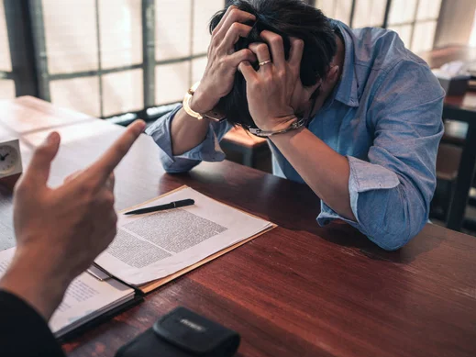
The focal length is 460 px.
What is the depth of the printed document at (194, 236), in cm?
91.8
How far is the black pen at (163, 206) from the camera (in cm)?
103.8
